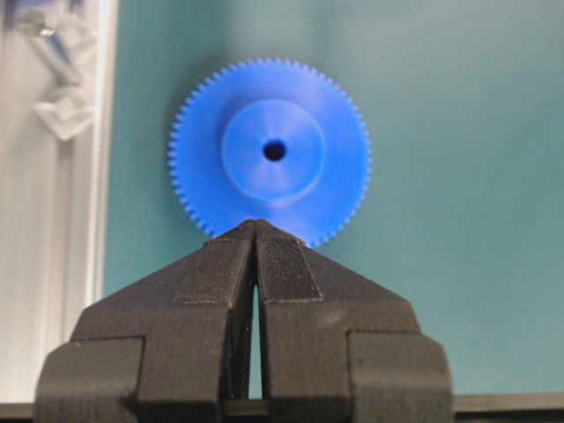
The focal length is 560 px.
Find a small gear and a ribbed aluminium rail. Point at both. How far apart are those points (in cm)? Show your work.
Small gear: at (270, 152), depth ~ 28.8 cm
Ribbed aluminium rail: at (44, 265), depth ~ 25.9 cm
Gap across the image ~ 11.8 cm
Depth gap = 28.8 - 25.9 = 2.9 cm
Total distance = sqrt(gap across the image**2 + depth gap**2) = sqrt(11.8**2 + 2.9**2) = 12.2 cm
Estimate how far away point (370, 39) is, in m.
0.317
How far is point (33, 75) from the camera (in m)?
0.274
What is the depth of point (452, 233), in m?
0.307
